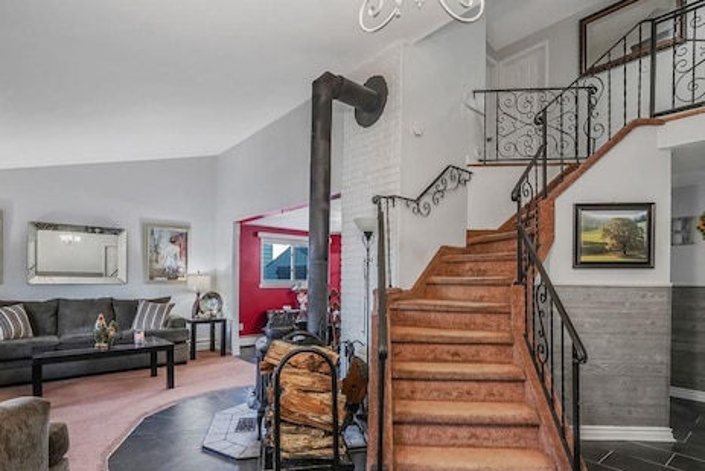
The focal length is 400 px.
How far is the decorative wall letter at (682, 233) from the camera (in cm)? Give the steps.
Edge pixels: (683, 216), (683, 245)
Actual size: about 32.7 cm
Size in pixels = 245 - 216 = 29 px
Depth = focal length * actual size / size in pixels = 400 * 32.7 / 29 = 451.0 cm
